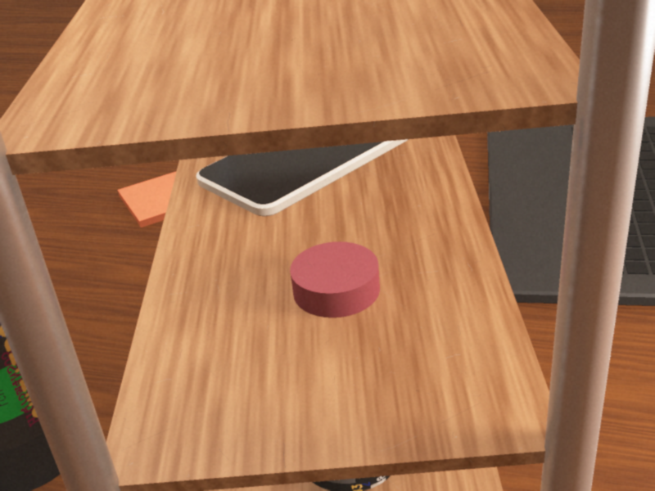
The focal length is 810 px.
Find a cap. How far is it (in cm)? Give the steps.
Location: (335, 279)
Edge pixels: (292, 284), (378, 275)
Size in pixels = √((378 − 292)² + (284 − 275)²) = 86 px
Physical size ≈ 4.3 cm
Distance = focal length × physical size / size in pixels = 810 × 4.3 / 86 = 40.5 cm
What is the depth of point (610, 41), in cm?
22.1
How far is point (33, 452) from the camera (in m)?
0.517
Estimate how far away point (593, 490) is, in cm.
49.3
